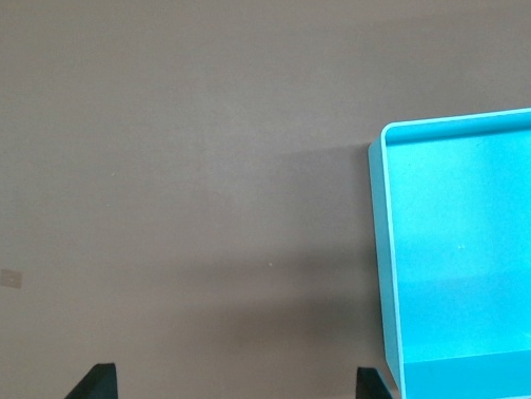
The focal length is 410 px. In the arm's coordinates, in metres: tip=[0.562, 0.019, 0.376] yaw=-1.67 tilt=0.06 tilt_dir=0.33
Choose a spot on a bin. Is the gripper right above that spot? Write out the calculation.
Bin: at (389, 291)
Where the gripper would land: (263, 255)
Gap right in the picture ≈ 0.149 m
Gap up in the picture ≈ -0.036 m
Picture right, in the arm's axes = (cos(yaw), sin(yaw)) = (cos(-1.67), sin(-1.67)) = (-0.099, -0.995)
Picture up, in the arm's axes = (-sin(yaw), cos(yaw)) = (0.995, -0.099)
Move = gap right · picture right + gap up · picture up = 0.149 · (-0.099, -0.995) + (-0.036) · (0.995, -0.099) = (-0.051, -0.145) m
Target = tip + move = (0.562, 0.019) + (-0.051, -0.145) = (0.511, -0.126) m
Length of the move = √((-0.051)² + (-0.145)²) = 0.154 m
Lined up (within 0.02 m)? 0.154 ≥ 0.02, so no
